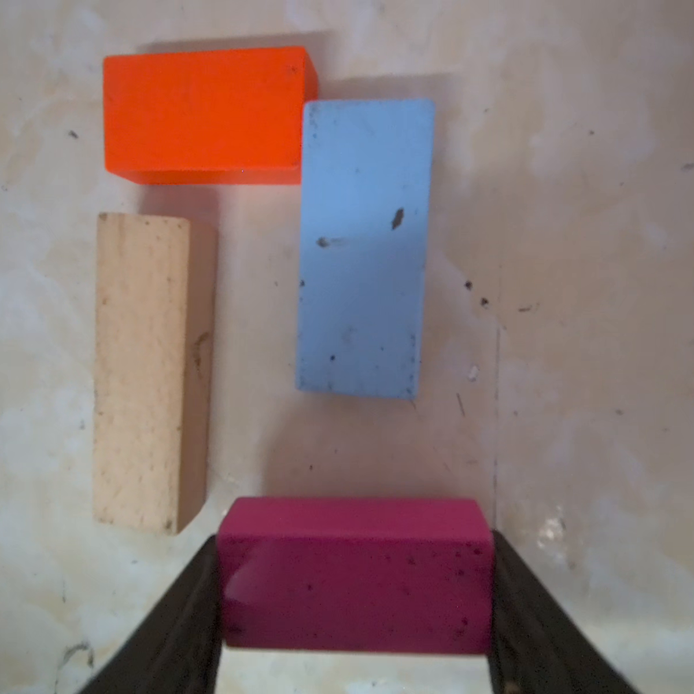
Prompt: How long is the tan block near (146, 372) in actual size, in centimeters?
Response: 7.5 cm

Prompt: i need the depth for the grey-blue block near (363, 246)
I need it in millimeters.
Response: 87 mm

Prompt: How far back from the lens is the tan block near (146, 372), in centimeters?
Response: 9.8 cm

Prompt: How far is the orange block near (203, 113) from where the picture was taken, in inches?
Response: 3.6 in

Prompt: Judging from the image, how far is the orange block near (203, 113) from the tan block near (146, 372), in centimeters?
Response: 6.0 cm

